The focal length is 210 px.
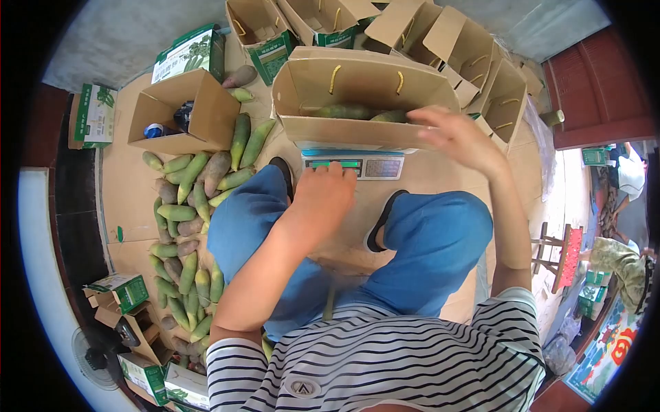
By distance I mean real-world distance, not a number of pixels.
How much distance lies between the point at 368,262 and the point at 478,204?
52.6 cm

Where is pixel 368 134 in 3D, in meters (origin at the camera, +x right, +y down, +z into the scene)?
(0.051, -0.132, 0.400)

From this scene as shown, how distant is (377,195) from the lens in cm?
72.8

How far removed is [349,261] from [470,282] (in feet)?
1.869

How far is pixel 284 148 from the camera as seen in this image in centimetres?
72.1

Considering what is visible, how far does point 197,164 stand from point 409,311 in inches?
30.60

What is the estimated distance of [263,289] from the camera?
22.9 centimetres

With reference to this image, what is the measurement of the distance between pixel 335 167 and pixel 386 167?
0.418 metres

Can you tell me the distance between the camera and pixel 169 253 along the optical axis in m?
0.629

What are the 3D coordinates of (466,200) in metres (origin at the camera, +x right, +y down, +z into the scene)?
(0.208, -0.001, 0.312)

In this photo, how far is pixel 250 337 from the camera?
25.2 cm

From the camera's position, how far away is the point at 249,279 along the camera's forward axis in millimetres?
231

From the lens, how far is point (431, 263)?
1.112ft

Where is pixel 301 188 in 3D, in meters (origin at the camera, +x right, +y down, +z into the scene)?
(-0.051, -0.017, 0.262)

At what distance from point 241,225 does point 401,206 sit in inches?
15.94

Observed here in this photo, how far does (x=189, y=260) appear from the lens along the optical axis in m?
0.668

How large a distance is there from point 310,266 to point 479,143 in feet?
1.115

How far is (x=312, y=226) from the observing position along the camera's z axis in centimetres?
23.4
